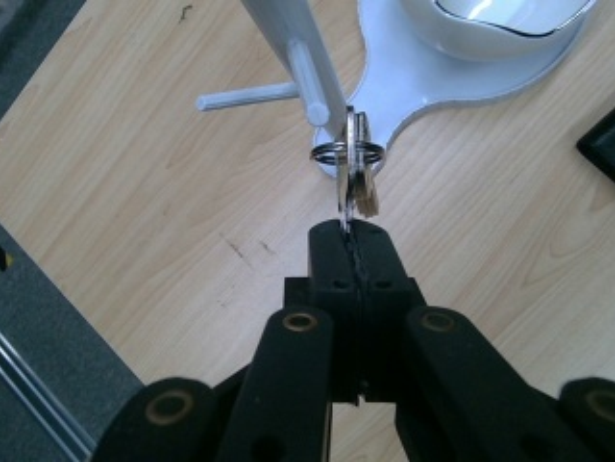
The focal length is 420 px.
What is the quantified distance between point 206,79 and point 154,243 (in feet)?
0.50

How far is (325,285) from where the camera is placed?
0.08 meters

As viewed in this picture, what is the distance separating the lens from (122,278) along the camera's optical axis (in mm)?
380

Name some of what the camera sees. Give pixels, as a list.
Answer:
- smooth white peg [314, 85]
- wire key ring [346, 151]

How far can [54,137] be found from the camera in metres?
0.40

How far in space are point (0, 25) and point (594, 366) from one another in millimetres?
1510

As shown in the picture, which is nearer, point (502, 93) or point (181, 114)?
point (502, 93)

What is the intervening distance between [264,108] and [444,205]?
17.0 centimetres

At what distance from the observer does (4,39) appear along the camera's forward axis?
1163mm

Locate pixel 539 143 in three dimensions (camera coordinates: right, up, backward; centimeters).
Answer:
(17.2, 6.5, -31.0)

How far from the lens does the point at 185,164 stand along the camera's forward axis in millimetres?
371

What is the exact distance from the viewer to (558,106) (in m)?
0.31

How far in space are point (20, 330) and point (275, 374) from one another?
4.411 feet

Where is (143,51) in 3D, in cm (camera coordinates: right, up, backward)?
(-15.4, 16.8, -38.6)

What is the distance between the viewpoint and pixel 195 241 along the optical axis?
366 mm

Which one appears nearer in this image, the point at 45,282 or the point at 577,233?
the point at 577,233

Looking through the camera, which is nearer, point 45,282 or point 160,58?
point 160,58

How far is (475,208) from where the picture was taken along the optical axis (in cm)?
31.7
